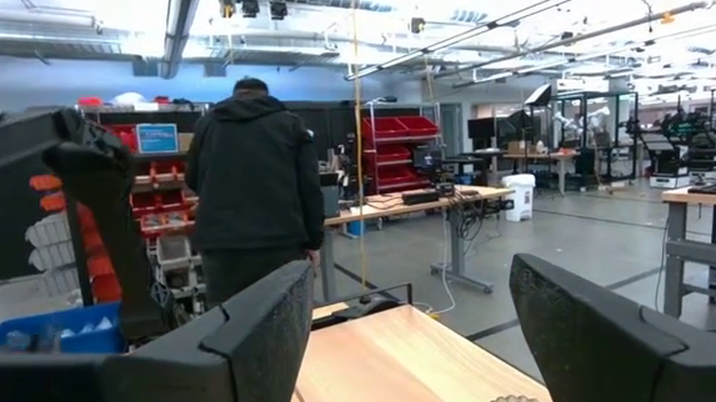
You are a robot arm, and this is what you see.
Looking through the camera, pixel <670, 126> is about 497.6 cm away.
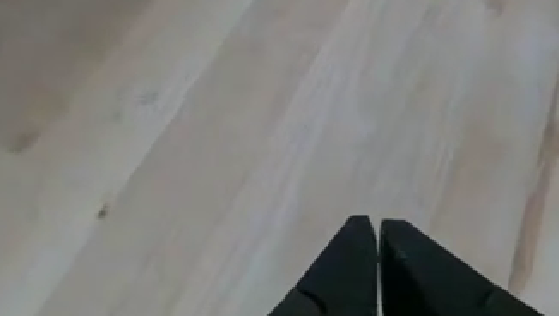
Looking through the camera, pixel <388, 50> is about 32.3 cm away.
